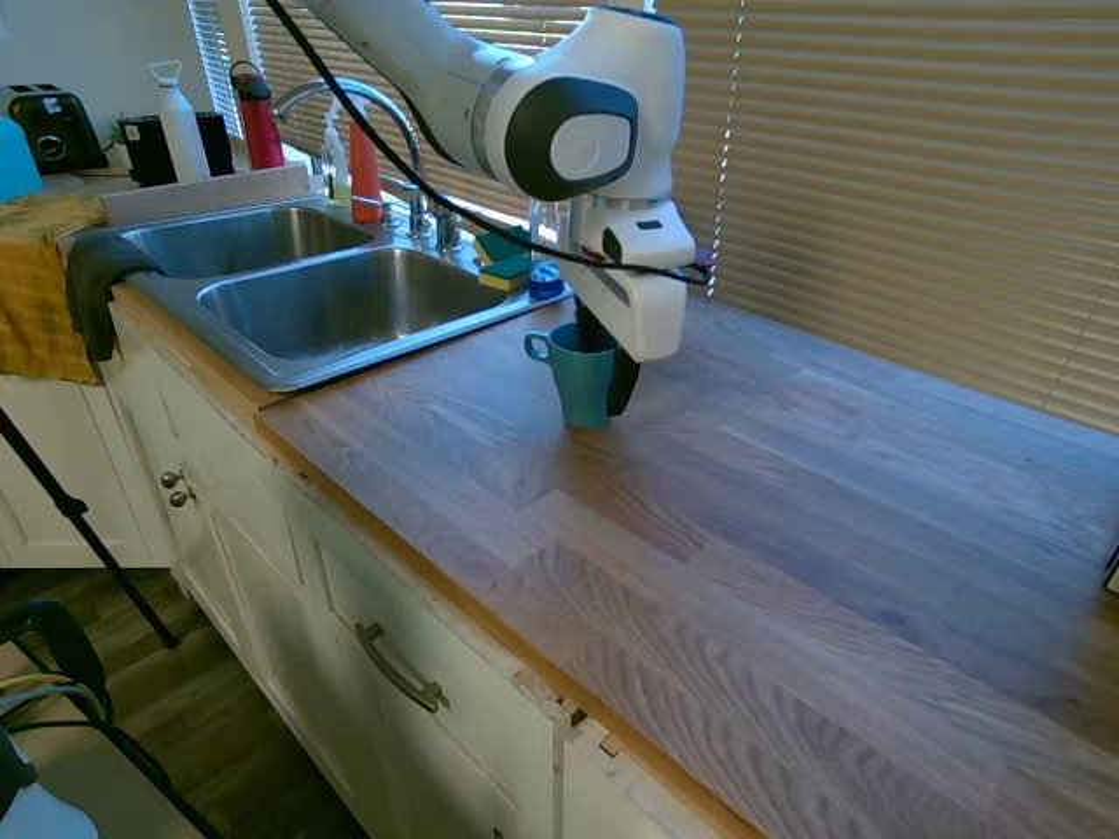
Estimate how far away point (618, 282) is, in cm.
59.1
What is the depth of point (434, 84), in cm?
52.3
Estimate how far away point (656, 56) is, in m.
0.494
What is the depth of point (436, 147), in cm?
56.7
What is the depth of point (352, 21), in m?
0.464
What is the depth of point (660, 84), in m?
0.505
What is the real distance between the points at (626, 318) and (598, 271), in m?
0.071
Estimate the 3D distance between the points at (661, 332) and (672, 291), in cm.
3.5
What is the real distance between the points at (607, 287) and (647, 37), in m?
0.197
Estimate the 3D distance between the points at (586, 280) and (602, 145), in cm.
17.8
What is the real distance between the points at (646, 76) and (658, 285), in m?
0.151
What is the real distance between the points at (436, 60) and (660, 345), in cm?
27.7
